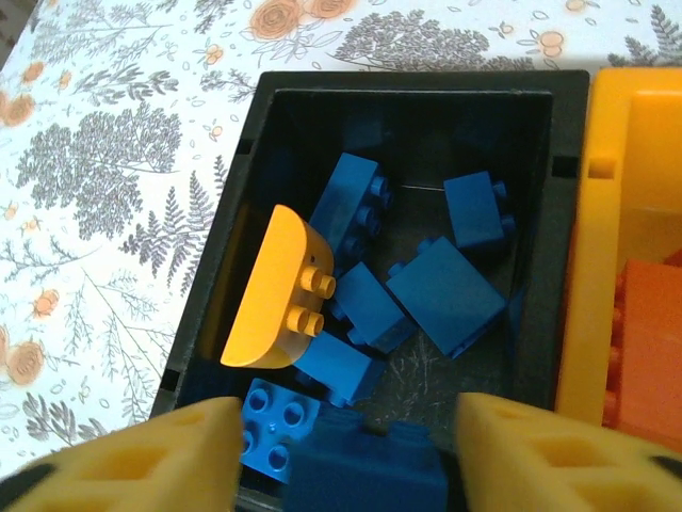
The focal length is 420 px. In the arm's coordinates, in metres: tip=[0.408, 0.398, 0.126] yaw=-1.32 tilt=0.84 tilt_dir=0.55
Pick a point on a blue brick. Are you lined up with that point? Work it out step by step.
Blue brick: pixel (368, 477)
Going straight down, the gripper lands at: (420, 410)
Gap right in the picture ≈ 0.005 m, ignoring height (the point only appears left of the landing spot because of the viewpoint)
Gap up in the picture ≈ -0.013 m
Picture right, in the arm's axes = (cos(yaw), sin(yaw)) = (cos(-1.32), sin(-1.32)) = (0.248, -0.969)
Picture up, in the arm's axes = (-sin(yaw), cos(yaw)) = (0.969, 0.248)
Move = gap right · picture right + gap up · picture up = 0.005 · (0.248, -0.969) + (-0.013) · (0.969, 0.248) = (-0.011, -0.008) m
Target = tip + move = (0.408, 0.398) + (-0.011, -0.008) = (0.397, 0.390) m
Length of the move = √((-0.011)² + (-0.008)²) = 0.014 m
Lined up (within 0.02 m)? 0.014 < 0.02, so yes
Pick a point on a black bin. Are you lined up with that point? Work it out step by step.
Black bin: pixel (404, 85)
Going straight down, the gripper lands at: (420, 410)
Gap right in the picture ≈ 0.015 m, ignoring height (the point only appears left of the landing spot because of the viewpoint)
Gap up in the picture ≈ 0.108 m
Picture right, in the arm's axes = (cos(yaw), sin(yaw)) = (cos(-1.32), sin(-1.32)) = (0.248, -0.969)
Picture up, in the arm's axes = (-sin(yaw), cos(yaw)) = (0.969, 0.248)
Move = gap right · picture right + gap up · picture up = 0.015 · (0.248, -0.969) + 0.108 · (0.969, 0.248) = (0.108, 0.012) m
Target = tip + move = (0.408, 0.398) + (0.108, 0.012) = (0.516, 0.410) m
Length of the move = √(0.108² + 0.012²) = 0.109 m
Lined up (within 0.02 m)? 0.109 ≥ 0.02, so no
